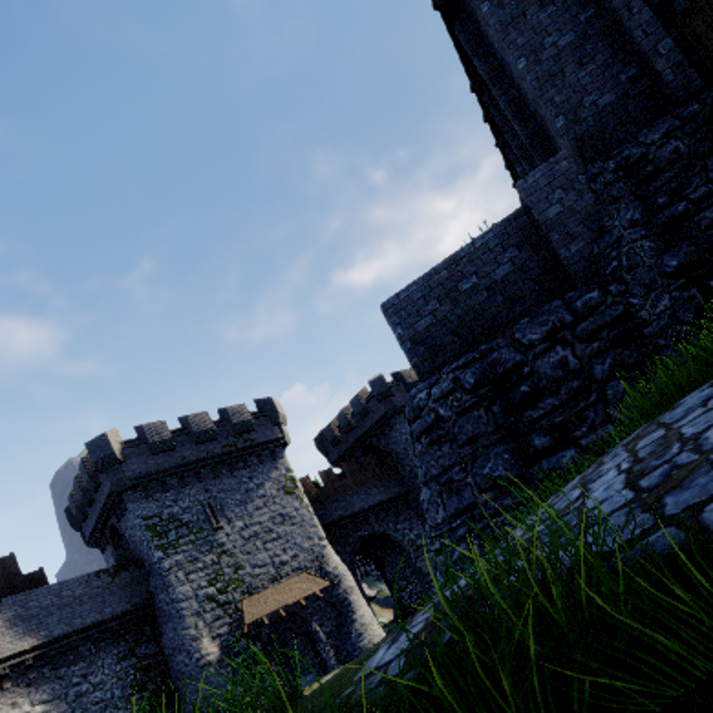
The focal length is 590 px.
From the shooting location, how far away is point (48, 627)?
27.9 m

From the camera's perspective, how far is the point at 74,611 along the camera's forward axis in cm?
2901

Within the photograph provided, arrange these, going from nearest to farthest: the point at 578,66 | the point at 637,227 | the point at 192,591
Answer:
the point at 637,227, the point at 578,66, the point at 192,591

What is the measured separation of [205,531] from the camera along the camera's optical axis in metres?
33.3

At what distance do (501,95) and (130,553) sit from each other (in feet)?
101

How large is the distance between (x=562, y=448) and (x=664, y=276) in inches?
124

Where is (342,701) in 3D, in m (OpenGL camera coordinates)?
(-0.07, -1.65, -2.63)

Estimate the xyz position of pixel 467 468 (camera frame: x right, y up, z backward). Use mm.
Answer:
(1790, -1834, -9120)

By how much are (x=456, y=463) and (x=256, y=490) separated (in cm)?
2878

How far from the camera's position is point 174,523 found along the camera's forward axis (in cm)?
3282

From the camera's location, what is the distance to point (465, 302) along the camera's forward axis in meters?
11.0

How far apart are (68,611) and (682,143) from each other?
31.6 metres

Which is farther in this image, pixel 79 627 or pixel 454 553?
pixel 79 627

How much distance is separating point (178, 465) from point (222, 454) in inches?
105

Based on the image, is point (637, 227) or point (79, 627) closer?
point (637, 227)

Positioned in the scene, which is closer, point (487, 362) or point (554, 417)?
point (554, 417)

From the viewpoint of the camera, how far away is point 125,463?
109 feet

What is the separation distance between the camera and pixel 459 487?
29.7 feet

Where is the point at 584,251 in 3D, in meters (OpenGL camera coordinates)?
(3.92, 1.76, -9.96)

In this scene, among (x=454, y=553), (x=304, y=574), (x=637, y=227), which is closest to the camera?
(x=454, y=553)

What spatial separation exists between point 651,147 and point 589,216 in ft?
5.43

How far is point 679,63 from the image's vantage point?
10.4m

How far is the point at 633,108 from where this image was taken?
11.1 metres
